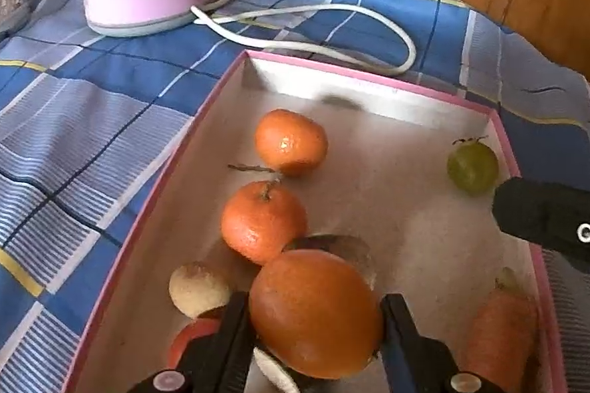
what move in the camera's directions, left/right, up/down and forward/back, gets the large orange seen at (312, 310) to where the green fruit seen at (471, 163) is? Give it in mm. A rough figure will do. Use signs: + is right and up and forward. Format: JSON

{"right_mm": 95, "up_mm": 48, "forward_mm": 134}

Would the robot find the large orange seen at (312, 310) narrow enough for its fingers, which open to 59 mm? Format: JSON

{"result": true}

